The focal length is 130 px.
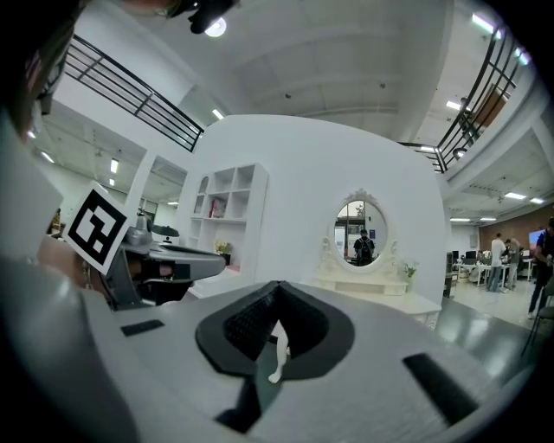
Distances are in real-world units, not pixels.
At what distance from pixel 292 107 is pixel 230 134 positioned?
11.869ft

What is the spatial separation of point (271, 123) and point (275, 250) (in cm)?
187.0

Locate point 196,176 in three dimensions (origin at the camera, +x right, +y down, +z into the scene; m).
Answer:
(-1.589, -0.786, 2.220)

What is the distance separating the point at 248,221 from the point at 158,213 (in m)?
5.987

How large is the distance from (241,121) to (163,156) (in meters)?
1.733

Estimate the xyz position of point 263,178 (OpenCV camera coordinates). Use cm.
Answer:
(-16.5, -44.4, 144.5)

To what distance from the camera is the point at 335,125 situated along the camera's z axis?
4.434 feet

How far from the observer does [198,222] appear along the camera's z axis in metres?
1.583

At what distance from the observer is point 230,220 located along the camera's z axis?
1.289m

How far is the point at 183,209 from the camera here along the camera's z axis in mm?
2099

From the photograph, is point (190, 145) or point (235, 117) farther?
point (190, 145)

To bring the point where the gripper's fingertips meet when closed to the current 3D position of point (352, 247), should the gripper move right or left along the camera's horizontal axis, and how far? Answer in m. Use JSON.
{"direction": "right", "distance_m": 0.653}

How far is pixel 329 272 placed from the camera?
1.006 m

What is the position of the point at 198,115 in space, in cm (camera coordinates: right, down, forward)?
(-292.0, -375.6, 360.5)

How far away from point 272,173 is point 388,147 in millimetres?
1363

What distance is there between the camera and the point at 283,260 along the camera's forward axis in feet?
4.027

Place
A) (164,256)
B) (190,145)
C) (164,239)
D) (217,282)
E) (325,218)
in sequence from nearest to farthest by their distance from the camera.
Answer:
(164,256), (217,282), (325,218), (164,239), (190,145)

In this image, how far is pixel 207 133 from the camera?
2612mm

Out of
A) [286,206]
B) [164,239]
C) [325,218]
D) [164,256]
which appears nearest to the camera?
[164,256]

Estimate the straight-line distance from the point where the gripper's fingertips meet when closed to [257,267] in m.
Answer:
1.314

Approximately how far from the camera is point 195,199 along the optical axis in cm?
162.4

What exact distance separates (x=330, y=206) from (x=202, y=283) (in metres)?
1.250

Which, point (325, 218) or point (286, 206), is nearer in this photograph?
point (325, 218)

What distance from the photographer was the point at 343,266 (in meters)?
0.971

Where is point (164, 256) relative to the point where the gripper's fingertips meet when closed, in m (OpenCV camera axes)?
(-0.120, -0.009, 0.009)

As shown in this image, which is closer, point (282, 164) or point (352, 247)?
point (352, 247)

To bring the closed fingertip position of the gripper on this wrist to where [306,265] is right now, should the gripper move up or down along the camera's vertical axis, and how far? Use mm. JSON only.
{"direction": "down", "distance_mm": 386}
